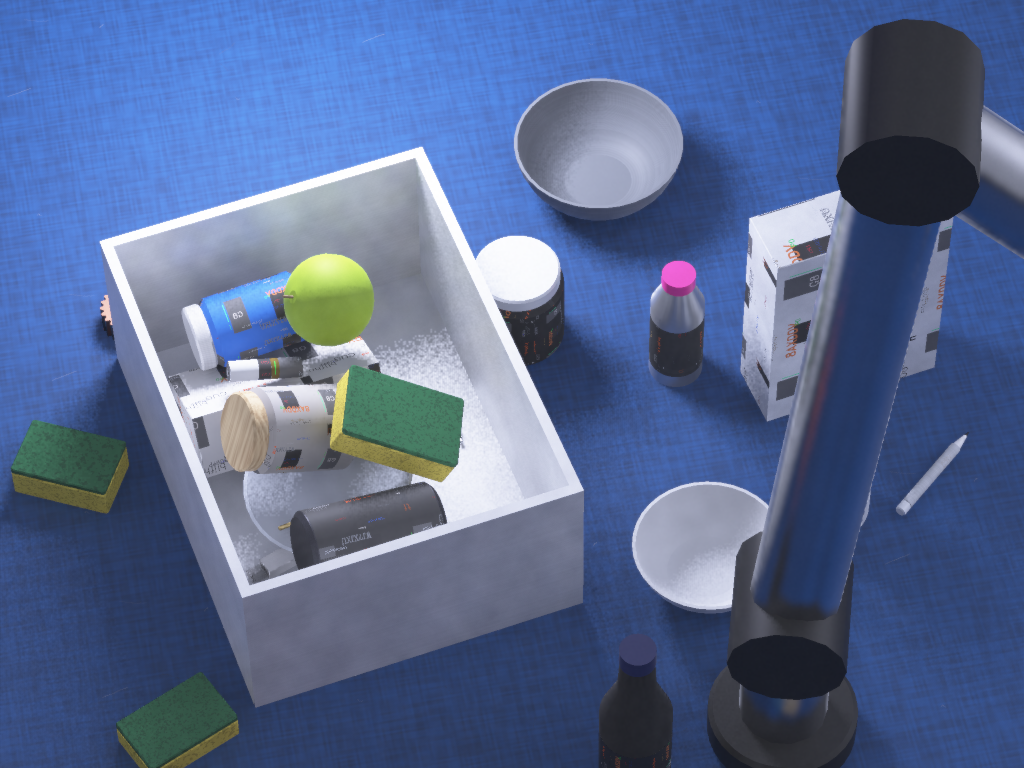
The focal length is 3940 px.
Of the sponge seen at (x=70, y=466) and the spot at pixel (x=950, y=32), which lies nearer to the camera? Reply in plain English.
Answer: Looks like the spot at pixel (x=950, y=32).
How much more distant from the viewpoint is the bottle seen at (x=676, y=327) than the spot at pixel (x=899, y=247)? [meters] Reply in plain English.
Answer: The bottle seen at (x=676, y=327) sits 0.74 m further back.
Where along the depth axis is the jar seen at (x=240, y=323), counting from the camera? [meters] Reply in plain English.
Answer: Somewhere near 3.46 m.
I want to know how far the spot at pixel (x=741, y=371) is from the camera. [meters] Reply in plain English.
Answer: Its depth is about 3.57 m.
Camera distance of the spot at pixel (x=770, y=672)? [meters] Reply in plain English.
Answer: I'd say 3.18 m.
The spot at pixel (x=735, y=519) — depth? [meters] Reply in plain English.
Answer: 3.45 m from the camera.
